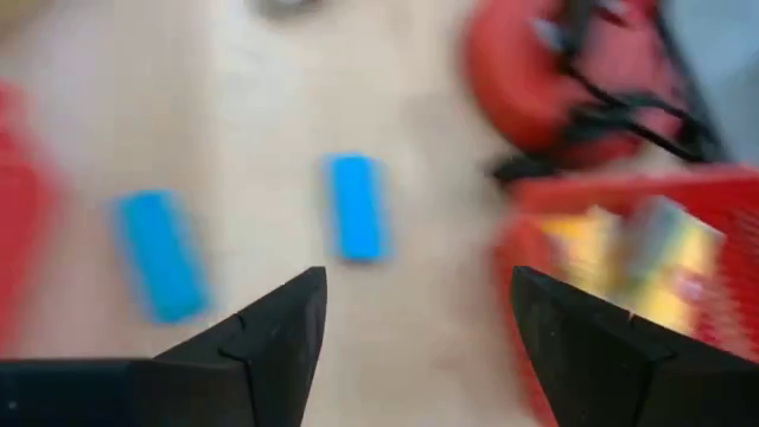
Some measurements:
1. If I crop the image to keep only what lies right of the gripper, will the blue eraser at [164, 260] still be in the crop?
No.
2. If the blue eraser were pushed sideways toward the image's middle, would it go right or left?
Right.
